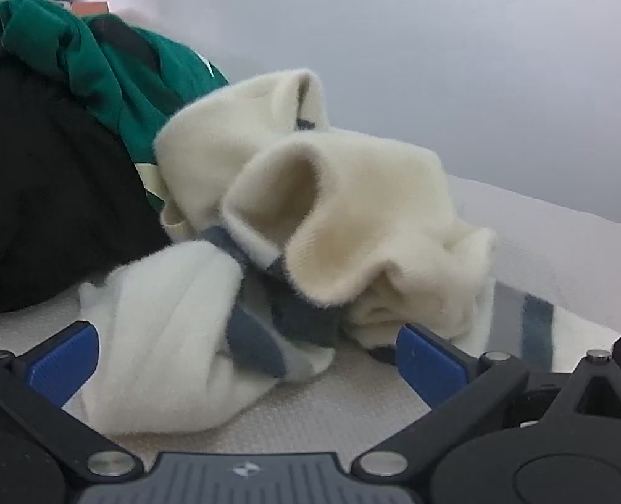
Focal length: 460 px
**Looking at this photo, what's the depth of the surface at x=249, y=403 in centimeters? No need to be exact. Answer in a sentence.**
I'd say 29 centimeters.

**farther from camera: the surface at x=215, y=281 than the surface at x=98, y=174? Answer yes or no.**
No.

**What's the camera's distance to the surface at x=500, y=296 in centimeters? No need to be exact. Answer in a sentence.**
It's 44 centimeters away.

**The surface at x=103, y=150 is it farther from camera than the surface at x=152, y=303? Answer yes or no.**
Yes.

